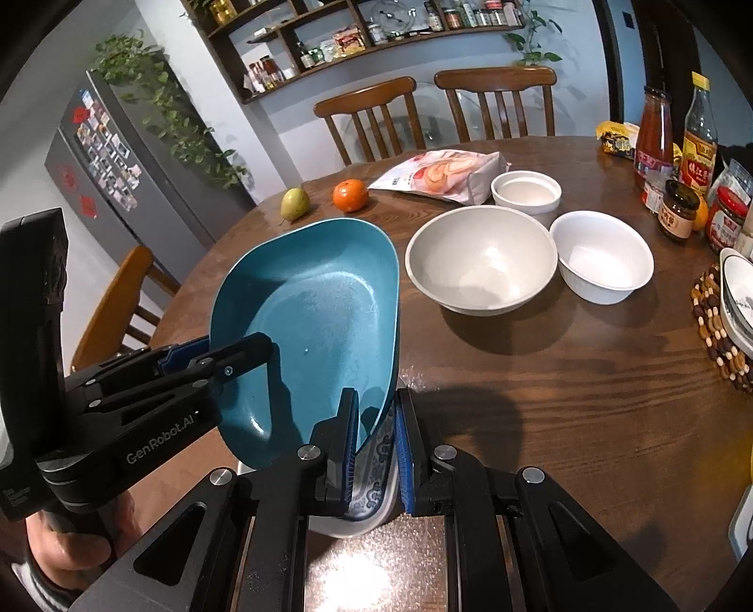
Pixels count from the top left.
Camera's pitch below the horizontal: 46°
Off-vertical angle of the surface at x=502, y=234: 34°
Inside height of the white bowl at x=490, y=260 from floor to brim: 5 centimeters
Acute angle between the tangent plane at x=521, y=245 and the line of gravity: 34°
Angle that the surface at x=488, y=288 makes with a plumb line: 83°
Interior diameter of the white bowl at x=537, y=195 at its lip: 8 centimeters
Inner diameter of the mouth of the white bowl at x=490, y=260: 13 centimeters
